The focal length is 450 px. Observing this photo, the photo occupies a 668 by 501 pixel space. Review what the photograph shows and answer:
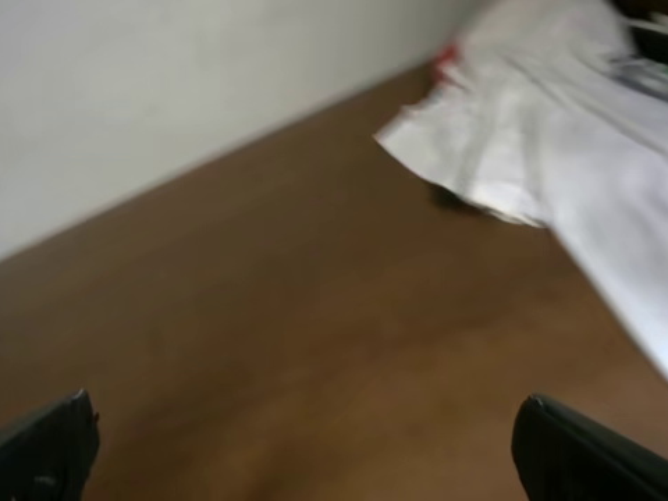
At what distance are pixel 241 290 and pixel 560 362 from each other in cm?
27.3

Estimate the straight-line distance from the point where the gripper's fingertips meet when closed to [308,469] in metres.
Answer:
0.230

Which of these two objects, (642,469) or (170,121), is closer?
(642,469)

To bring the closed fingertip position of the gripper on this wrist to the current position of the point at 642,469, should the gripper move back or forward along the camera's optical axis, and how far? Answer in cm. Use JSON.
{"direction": "back", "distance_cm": 2.9}

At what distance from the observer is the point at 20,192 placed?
58.8 cm

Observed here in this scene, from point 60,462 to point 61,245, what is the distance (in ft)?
2.054

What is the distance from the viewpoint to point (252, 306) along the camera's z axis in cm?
41.4

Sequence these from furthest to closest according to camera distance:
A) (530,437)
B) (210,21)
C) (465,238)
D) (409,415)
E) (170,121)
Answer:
(170,121), (210,21), (465,238), (409,415), (530,437)

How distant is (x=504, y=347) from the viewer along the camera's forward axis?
12.46 inches

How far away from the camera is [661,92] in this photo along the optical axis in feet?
1.334

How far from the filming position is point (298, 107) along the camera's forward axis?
25.06 inches

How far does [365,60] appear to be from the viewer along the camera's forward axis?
0.625 metres

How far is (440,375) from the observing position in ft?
1.035

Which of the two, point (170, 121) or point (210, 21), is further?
point (170, 121)

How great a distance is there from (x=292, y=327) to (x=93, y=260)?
323mm

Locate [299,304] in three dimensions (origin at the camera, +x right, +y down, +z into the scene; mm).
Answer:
(-31, 47, 398)

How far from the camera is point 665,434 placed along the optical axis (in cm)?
25.6

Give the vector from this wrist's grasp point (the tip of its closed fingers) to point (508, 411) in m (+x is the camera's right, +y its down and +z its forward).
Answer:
(0.114, 0.065, 0.192)

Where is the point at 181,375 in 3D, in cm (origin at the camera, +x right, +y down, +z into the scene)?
(-13.2, 10.8, 38.2)

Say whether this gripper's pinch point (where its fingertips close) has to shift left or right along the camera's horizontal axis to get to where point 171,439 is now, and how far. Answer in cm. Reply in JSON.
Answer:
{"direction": "left", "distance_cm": 11.9}

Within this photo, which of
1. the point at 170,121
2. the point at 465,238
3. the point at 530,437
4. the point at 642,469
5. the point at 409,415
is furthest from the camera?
the point at 170,121

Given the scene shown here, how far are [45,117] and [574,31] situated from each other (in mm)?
617

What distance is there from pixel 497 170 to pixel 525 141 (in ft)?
0.150

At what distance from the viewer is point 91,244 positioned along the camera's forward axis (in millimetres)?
581

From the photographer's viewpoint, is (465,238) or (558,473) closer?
(558,473)

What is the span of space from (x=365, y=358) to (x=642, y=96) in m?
0.336

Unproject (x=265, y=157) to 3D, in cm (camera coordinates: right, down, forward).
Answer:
(-9.2, -12.3, 59.4)
